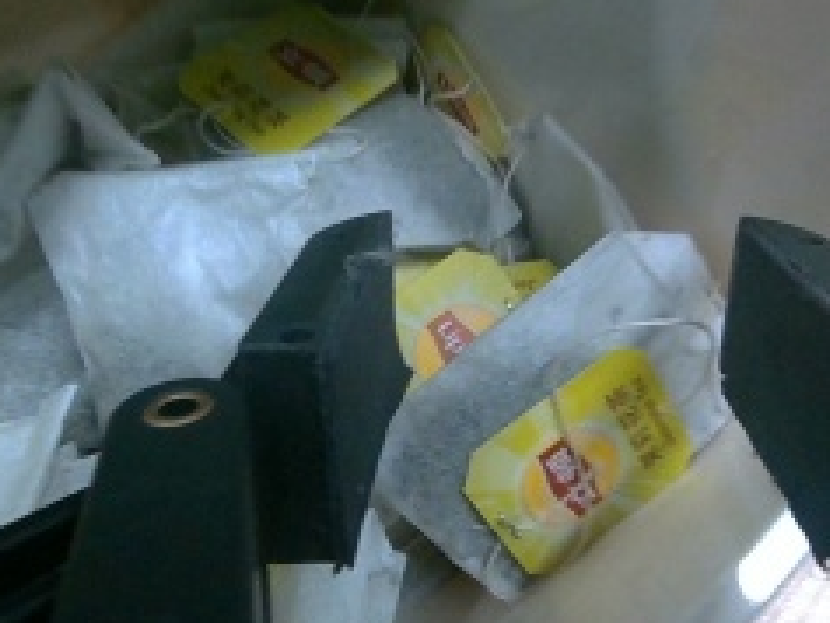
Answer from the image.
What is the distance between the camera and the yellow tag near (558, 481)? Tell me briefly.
The z-distance from the camera to the yellow tag near (558, 481) is 10.6 centimeters.
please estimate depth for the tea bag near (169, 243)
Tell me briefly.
In camera coordinates, the tea bag near (169, 243) has a depth of 10.1 centimeters.
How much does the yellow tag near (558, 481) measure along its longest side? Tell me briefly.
The length of the yellow tag near (558, 481) is about 3.1 centimeters.
